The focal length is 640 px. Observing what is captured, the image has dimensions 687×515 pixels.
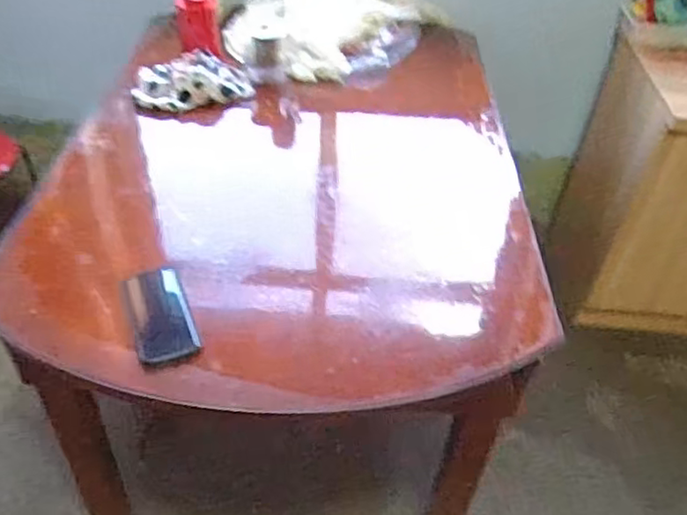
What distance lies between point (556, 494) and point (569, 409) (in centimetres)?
28.8

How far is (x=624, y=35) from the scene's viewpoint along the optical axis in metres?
1.623

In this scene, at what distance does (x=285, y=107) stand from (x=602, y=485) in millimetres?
1112

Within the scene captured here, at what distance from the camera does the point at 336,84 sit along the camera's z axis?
140.8cm

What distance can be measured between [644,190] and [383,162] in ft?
2.068

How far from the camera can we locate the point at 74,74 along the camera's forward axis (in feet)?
7.551

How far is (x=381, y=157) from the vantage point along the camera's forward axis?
1.356m

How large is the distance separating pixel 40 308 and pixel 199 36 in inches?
27.74

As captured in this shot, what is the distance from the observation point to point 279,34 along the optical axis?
1.350m

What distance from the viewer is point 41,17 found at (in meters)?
2.184

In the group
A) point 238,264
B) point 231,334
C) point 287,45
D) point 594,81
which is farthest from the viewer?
point 594,81

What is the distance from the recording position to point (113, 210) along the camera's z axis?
109.0 centimetres

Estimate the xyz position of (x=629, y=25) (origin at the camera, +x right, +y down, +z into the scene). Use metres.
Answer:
(0.701, -0.569, 1.594)

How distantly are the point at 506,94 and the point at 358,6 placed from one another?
68.9 centimetres

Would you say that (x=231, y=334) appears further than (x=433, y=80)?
No

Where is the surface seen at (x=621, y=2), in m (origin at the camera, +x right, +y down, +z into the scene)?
(0.698, -0.642, 1.632)

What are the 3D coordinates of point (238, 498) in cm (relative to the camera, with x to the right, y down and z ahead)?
(-23.0, 52.7, 140.1)

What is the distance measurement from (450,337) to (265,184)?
1135 millimetres

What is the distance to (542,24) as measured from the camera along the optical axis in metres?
1.829

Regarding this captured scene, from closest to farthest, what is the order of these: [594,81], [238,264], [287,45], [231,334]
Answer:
1. [231,334]
2. [238,264]
3. [287,45]
4. [594,81]

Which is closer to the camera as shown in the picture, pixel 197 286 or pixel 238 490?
pixel 197 286

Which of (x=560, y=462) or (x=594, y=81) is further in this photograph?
(x=594, y=81)

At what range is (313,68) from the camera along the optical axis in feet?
4.587
